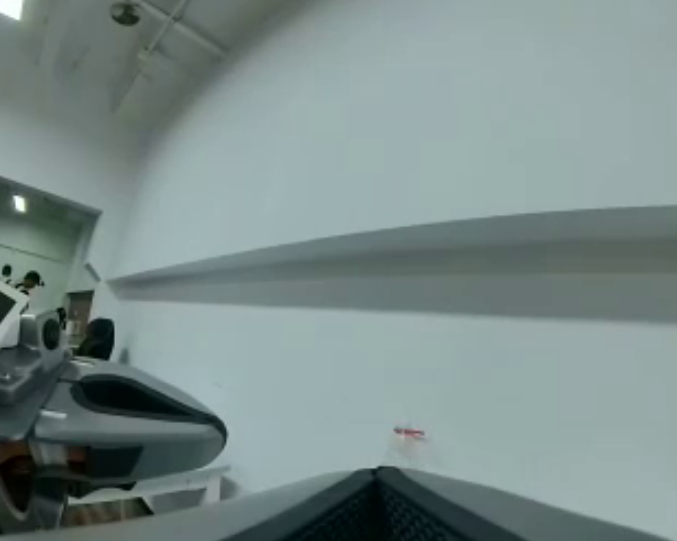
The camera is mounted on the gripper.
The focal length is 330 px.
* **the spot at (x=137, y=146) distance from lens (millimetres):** 3258
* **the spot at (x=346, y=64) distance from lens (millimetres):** 932
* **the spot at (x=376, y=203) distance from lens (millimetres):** 675
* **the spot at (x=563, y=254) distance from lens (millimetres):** 523
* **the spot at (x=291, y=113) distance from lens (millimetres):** 1063
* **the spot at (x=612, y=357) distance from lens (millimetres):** 425
